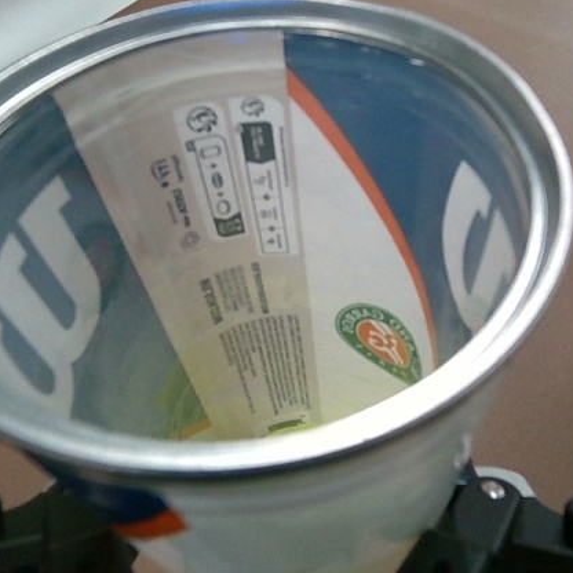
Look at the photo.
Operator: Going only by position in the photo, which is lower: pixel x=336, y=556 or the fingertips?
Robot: Pixel x=336, y=556
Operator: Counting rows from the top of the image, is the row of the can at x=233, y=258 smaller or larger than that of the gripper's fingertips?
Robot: Smaller
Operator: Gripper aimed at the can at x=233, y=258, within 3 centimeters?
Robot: No
